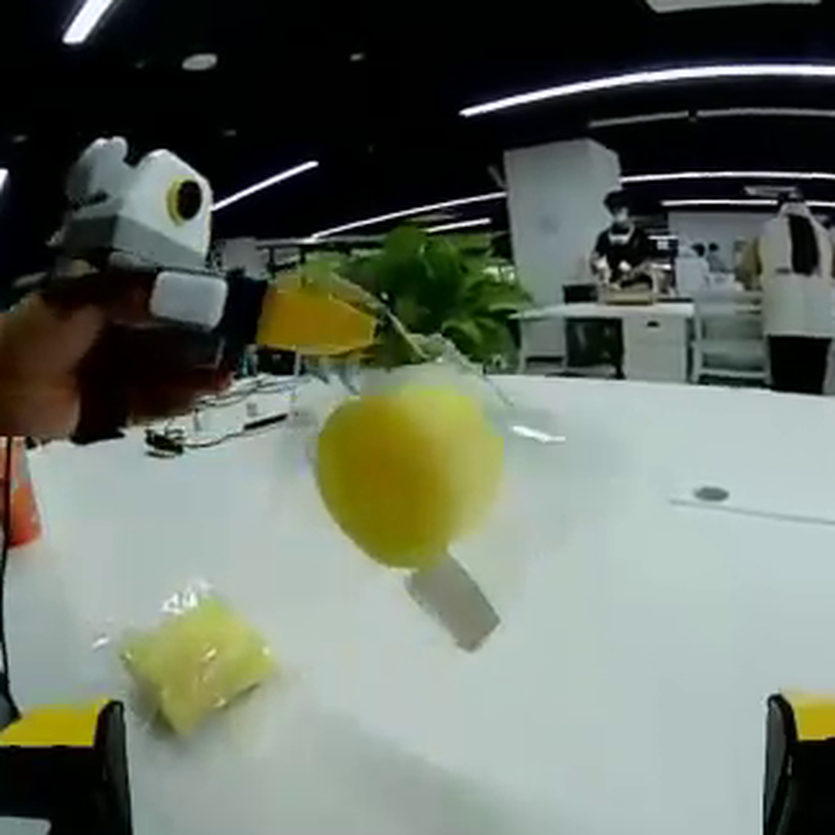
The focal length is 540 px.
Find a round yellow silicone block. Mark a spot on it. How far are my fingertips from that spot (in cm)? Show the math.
Where the fingertips would meet: pixel (491, 690), depth ≈ 12.8 cm
Round yellow silicone block: pixel (409, 458), depth ≈ 20.2 cm
Forward = object depth - fingertip depth = 20.2 - 12.8 = 7.4 cm
Right of the fingertips ≈ -2.5 cm
Down from the fingertips ≈ -5.9 cm
Distance = √(forward² + right² + down²) = √(7.4² + (-2.5)² + (-5.9)²) = 9.8 cm
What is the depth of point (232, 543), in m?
0.58
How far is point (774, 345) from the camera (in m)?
2.29
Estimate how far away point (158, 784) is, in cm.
24.9
